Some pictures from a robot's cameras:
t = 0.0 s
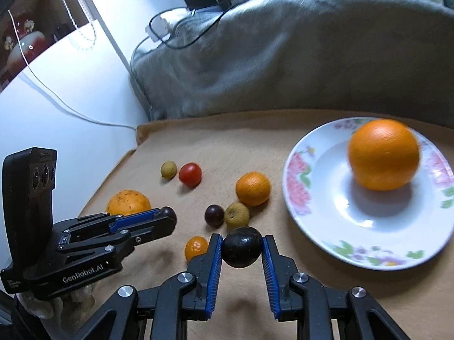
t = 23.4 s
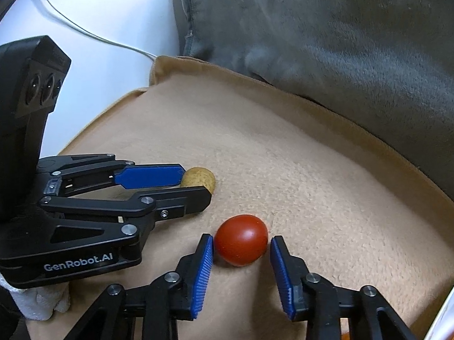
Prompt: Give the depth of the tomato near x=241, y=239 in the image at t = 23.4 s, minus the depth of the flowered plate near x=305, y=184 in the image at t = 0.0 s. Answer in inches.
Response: -2.8

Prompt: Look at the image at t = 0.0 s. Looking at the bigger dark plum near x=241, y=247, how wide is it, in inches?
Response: 1.1

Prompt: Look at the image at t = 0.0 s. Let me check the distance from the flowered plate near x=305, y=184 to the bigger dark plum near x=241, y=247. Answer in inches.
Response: 3.9

